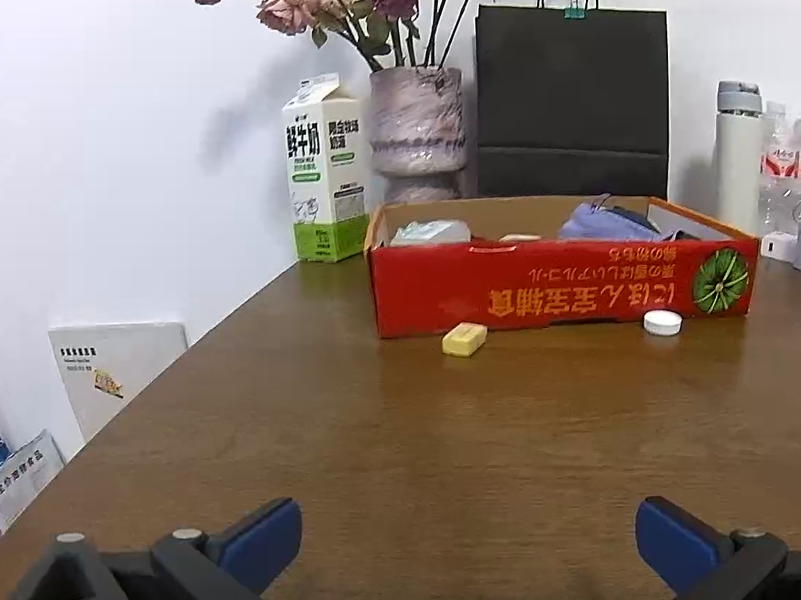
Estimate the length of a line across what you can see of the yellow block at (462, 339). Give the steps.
Actual size ~ 3.2 cm
Edges: (441, 339), (486, 339)
Size in pixels = 486 - 441 = 45 px
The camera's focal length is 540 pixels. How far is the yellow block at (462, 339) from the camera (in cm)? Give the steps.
Distance = focal length * actual size / size in pixels = 540 * 3.2 / 45 = 38.4 cm
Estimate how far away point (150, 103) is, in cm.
74.2
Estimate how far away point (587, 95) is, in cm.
61.3
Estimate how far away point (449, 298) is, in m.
0.394
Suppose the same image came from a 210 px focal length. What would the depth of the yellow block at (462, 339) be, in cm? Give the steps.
Distance = focal length * actual size / size in pixels = 210 * 3.2 / 45 = 14.9 cm
